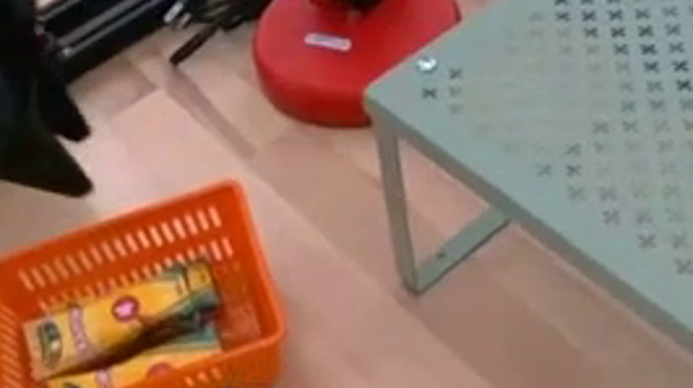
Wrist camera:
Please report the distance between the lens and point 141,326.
440 mm from the camera.
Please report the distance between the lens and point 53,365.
443 mm from the camera.
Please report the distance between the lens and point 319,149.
566 mm from the camera.
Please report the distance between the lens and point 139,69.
648 mm from the camera.
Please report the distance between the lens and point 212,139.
586 mm from the camera.
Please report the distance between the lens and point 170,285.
452 mm from the camera.
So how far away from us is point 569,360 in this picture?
Maybe 438 mm.
